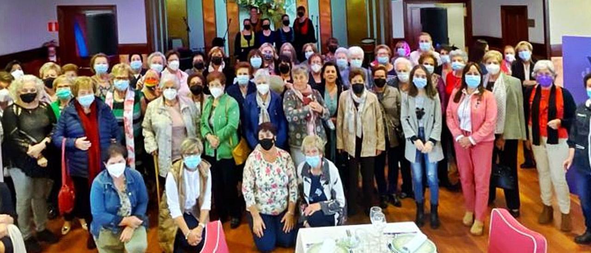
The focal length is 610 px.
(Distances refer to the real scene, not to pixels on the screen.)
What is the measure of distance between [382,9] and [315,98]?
5447mm

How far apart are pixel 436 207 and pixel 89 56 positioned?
24.5ft

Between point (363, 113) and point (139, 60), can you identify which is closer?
point (363, 113)

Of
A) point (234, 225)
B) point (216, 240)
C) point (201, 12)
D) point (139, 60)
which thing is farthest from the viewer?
point (201, 12)

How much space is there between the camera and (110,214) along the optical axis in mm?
4273

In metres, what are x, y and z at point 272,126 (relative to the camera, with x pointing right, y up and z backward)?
(-0.18, 0.00, -4.89)

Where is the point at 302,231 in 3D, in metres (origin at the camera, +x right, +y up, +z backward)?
(0.04, -0.60, -3.53)

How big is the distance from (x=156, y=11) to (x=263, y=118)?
210 inches

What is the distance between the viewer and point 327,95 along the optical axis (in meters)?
5.66

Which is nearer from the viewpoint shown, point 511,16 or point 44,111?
point 44,111

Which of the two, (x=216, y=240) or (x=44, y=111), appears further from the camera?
(x=44, y=111)

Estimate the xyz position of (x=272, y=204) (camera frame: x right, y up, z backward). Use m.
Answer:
(-0.19, -0.64, -4.96)

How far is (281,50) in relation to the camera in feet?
23.3

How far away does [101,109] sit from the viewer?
201 inches

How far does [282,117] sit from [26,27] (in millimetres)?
6296

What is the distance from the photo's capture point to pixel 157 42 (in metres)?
10.1

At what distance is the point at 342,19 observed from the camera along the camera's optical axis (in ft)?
43.5

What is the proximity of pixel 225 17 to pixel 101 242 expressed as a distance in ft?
30.7

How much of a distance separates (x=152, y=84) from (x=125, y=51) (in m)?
4.86

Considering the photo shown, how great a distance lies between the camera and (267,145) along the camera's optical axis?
489 centimetres

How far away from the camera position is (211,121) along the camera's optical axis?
5410 millimetres

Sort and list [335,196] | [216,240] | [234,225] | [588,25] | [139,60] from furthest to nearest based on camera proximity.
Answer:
[588,25] → [139,60] → [234,225] → [335,196] → [216,240]

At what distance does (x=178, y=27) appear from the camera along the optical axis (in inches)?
504
